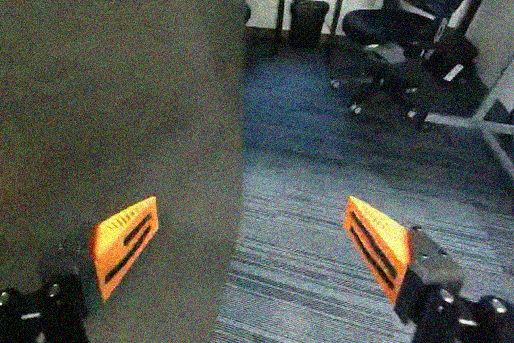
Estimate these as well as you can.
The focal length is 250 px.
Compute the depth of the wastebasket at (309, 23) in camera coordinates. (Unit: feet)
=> 8.0 feet.
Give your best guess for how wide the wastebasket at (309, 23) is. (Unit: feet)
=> 1.0 feet.
